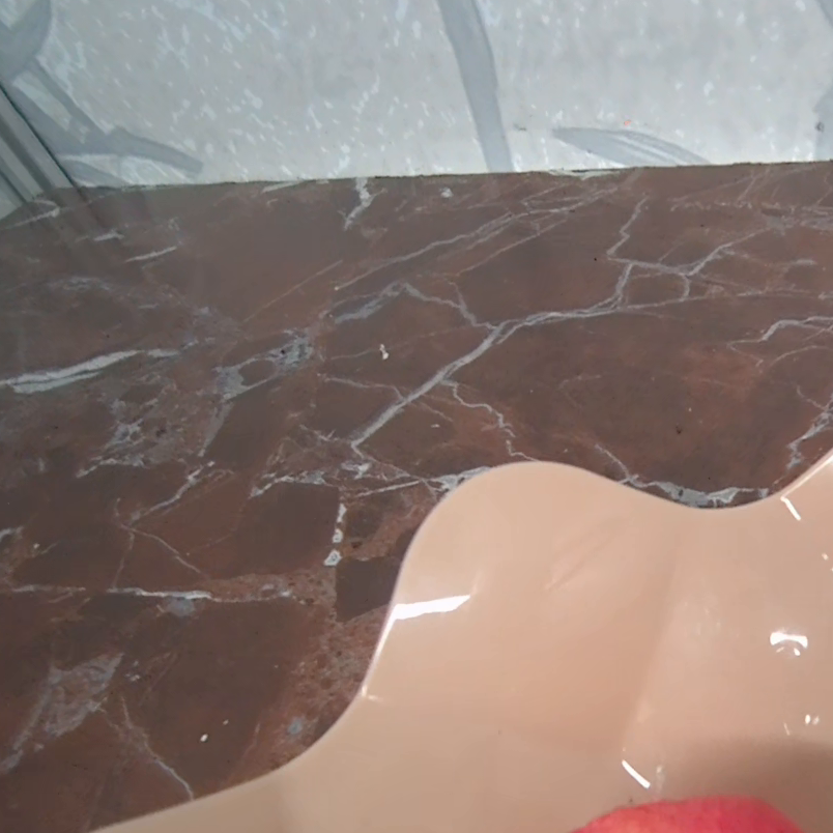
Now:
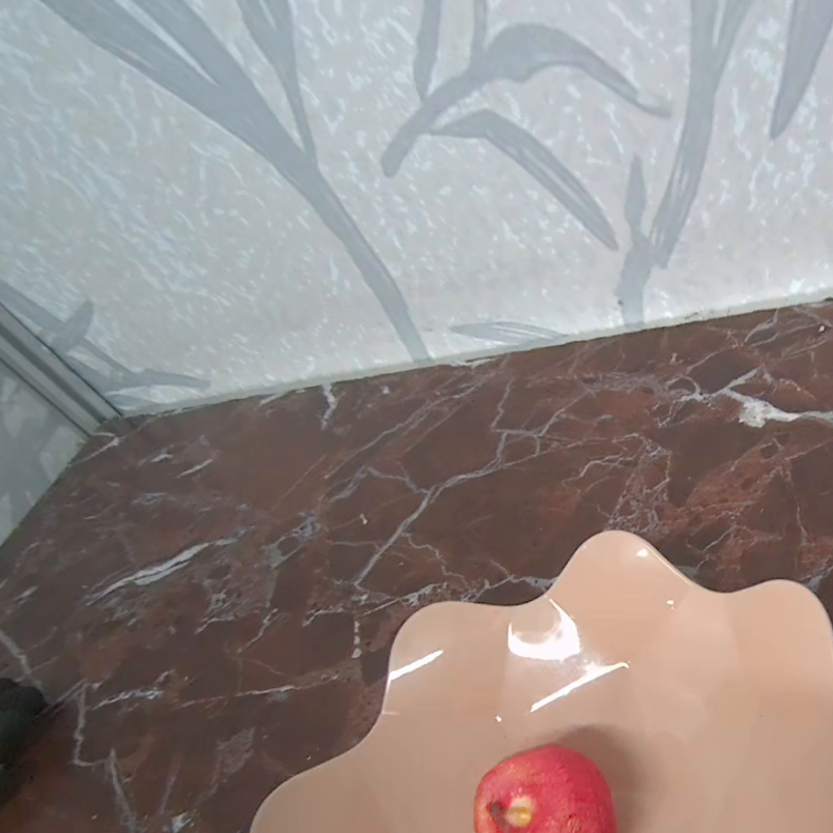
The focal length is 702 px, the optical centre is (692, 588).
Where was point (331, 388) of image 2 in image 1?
[366, 182]
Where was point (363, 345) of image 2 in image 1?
[422, 138]
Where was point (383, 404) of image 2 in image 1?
[440, 209]
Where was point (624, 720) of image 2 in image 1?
out of view
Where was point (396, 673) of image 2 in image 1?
[405, 611]
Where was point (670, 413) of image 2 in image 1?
out of view
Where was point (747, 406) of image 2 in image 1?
out of view
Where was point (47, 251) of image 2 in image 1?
out of view
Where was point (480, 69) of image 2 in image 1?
out of view
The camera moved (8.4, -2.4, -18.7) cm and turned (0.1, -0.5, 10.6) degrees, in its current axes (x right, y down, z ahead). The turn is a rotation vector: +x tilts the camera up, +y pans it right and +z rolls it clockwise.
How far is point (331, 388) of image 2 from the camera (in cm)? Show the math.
Match in image 1: (366, 182)
Lens distortion: small, but non-square pixels can throw off triangulation
Estimated depth ≈ 60.3 cm
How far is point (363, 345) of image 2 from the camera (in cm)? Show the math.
Match in image 1: (422, 138)
Lens distortion: small, but non-square pixels can throw off triangulation
Estimated depth ≈ 62.7 cm
